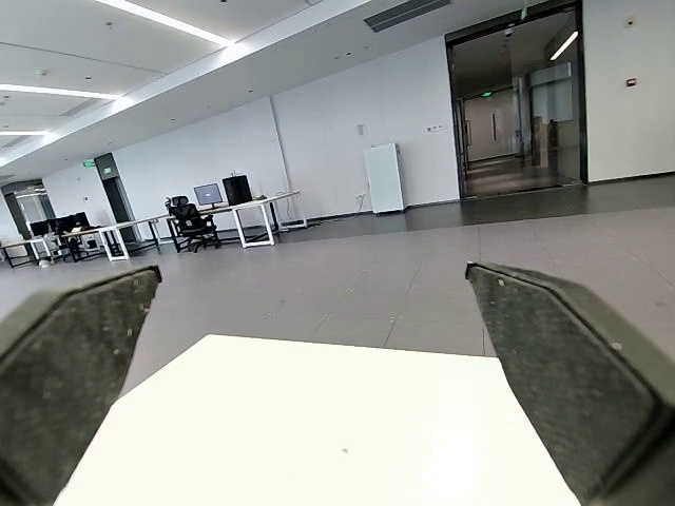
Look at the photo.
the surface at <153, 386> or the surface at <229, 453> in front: the surface at <229, 453>
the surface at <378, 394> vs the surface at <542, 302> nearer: the surface at <542, 302>
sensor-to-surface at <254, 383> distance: 48.1 cm
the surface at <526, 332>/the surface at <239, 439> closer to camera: the surface at <526, 332>
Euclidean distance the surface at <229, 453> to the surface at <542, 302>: 39.0 cm
